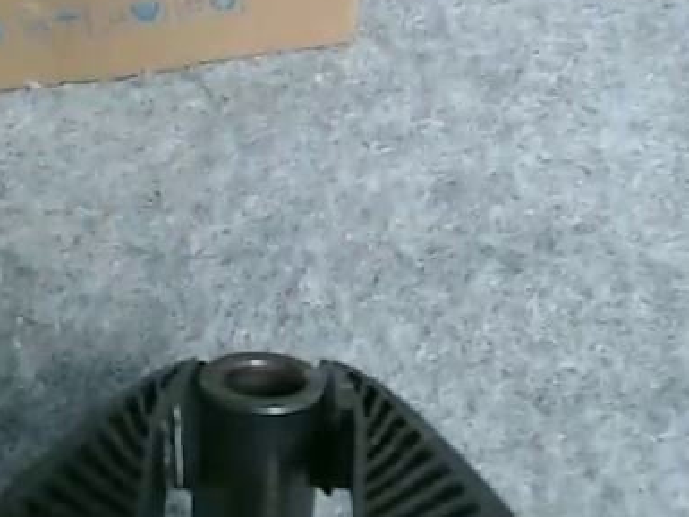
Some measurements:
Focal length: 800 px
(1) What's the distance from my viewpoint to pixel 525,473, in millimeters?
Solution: 179 mm
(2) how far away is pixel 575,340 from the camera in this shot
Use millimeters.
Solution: 194 mm
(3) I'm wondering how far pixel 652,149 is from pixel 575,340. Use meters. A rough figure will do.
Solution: 0.06 m
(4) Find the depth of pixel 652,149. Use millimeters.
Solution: 222 mm
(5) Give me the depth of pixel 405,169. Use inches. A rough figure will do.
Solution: 9 in
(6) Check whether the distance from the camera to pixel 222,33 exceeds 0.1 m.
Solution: yes
